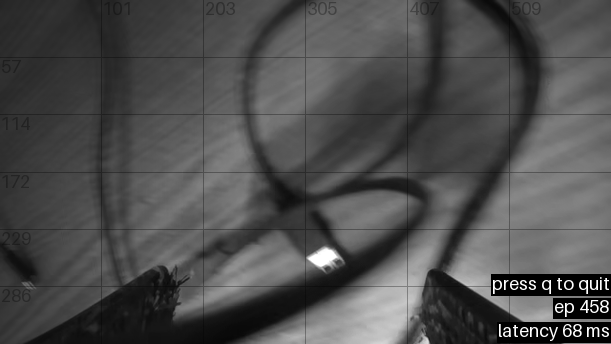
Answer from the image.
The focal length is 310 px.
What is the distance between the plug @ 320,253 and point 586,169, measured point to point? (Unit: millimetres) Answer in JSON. {"value_mm": 104}
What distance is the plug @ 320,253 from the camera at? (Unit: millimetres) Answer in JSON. {"value_mm": 142}
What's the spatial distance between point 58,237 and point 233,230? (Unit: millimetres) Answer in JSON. {"value_mm": 132}
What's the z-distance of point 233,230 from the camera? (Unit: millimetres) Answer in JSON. {"value_mm": 157}
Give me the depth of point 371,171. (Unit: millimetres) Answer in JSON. {"value_mm": 129}
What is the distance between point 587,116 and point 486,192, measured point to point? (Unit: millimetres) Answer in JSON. {"value_mm": 39}
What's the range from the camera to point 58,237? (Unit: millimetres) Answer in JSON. {"value_mm": 200}
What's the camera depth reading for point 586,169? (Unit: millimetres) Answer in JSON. {"value_mm": 107}
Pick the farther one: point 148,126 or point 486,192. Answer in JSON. {"value": "point 148,126"}
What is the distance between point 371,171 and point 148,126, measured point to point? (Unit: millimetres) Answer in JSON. {"value_mm": 112}
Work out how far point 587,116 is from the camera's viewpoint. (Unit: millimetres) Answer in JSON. {"value_mm": 103}
